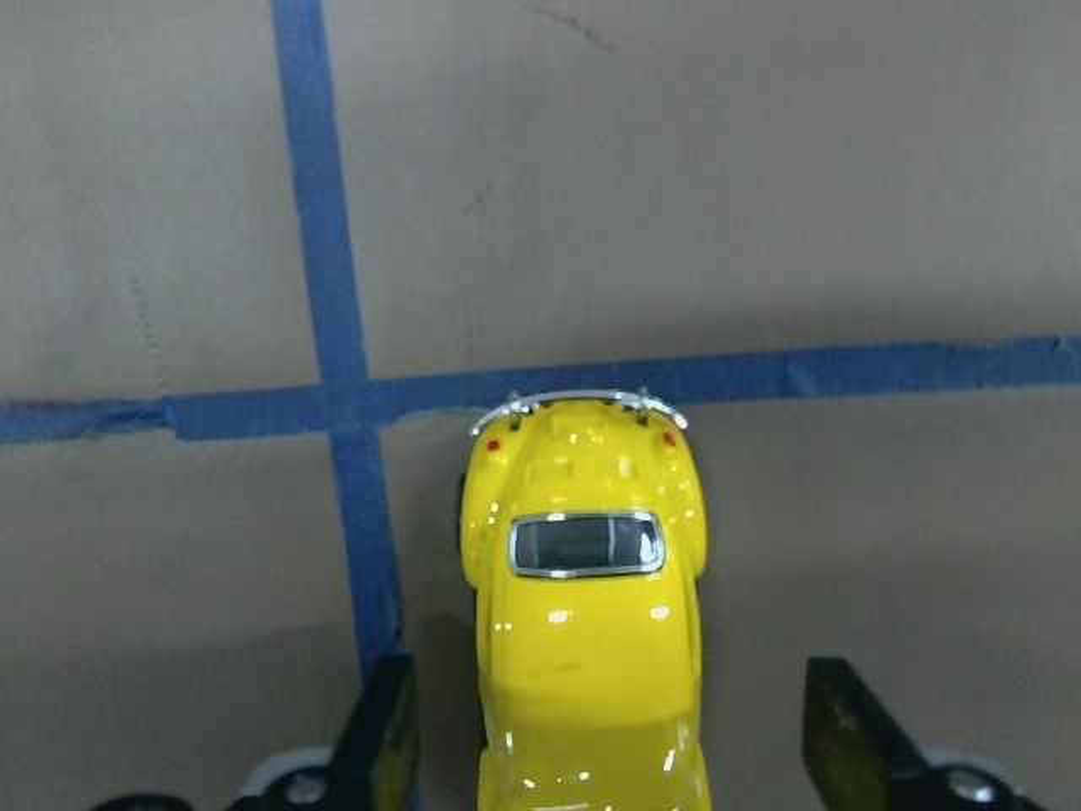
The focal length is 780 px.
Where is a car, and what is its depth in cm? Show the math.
Location: (583, 627)
Edges: (477, 602), (699, 599)
Apparent size = sqrt((699 - 477)^2 + (602 - 599)^2) = 222 px
Real size ≈ 4.0 cm
Depth = focal length * real size / apparent size = 780 * 4.0 / 222 = 14.1 cm
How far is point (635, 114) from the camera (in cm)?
15.4
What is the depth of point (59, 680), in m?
0.177
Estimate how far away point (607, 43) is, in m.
0.152
